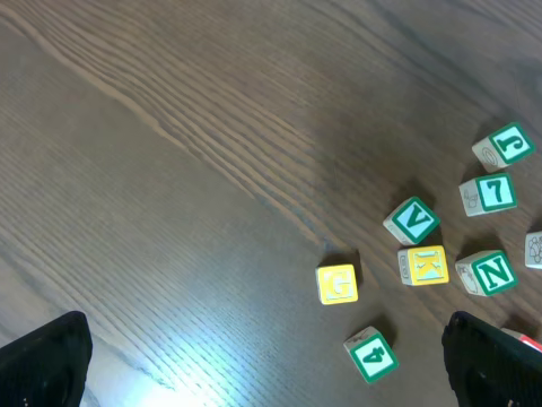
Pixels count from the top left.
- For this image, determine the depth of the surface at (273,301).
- About 0.335 m.
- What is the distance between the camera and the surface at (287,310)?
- About 0.333 m.
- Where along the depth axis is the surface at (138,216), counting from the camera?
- About 0.355 m.
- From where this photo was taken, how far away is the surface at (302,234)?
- About 0.344 m.
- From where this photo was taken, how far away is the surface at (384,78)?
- About 0.365 m.
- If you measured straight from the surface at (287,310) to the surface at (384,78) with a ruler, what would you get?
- About 0.244 m.
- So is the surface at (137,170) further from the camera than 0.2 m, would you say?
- Yes.
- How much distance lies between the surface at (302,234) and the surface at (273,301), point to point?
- About 0.066 m.
